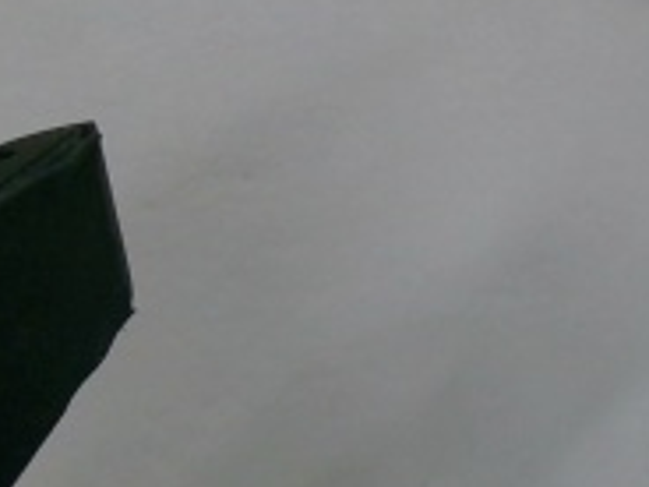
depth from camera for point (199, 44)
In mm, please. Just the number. 219
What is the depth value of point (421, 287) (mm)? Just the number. 178
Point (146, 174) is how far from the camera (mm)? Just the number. 199
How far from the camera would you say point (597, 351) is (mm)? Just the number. 167
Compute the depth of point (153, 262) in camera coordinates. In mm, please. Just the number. 187
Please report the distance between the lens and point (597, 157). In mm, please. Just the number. 191
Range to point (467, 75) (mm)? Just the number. 207
